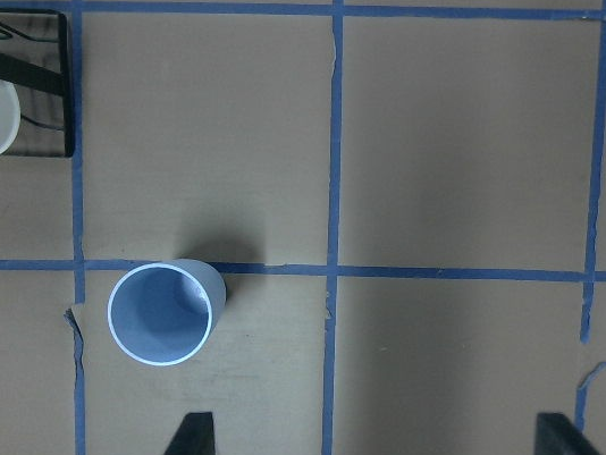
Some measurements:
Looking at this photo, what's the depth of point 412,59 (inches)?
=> 18.6 inches
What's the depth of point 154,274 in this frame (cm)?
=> 46.4 centimetres
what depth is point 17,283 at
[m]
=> 0.514 metres
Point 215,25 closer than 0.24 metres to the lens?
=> nope
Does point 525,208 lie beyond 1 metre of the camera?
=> nope
